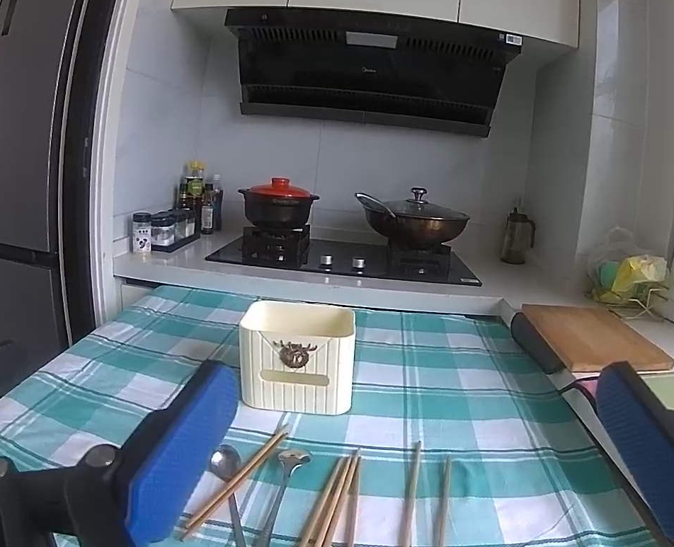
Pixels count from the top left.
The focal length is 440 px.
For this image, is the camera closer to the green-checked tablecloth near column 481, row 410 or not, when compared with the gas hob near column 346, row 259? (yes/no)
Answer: yes
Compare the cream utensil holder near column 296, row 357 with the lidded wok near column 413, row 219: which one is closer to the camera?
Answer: the cream utensil holder
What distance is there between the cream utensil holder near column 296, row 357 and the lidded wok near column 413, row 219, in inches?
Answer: 27.2 inches
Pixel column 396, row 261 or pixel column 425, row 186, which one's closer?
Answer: pixel column 396, row 261
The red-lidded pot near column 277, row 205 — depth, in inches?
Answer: 49.5 inches
